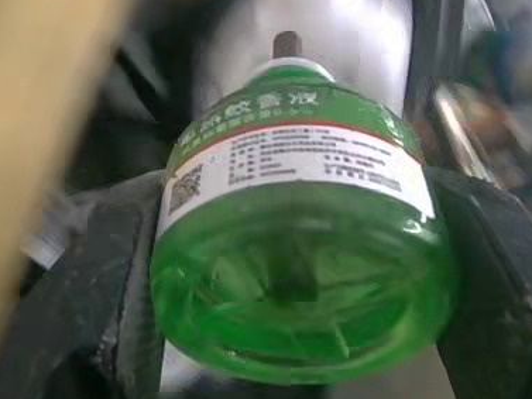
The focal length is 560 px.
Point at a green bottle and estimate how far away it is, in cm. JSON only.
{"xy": [294, 230], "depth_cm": 6.7}
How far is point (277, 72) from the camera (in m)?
0.099
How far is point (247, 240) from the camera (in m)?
0.069
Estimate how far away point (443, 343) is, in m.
0.077
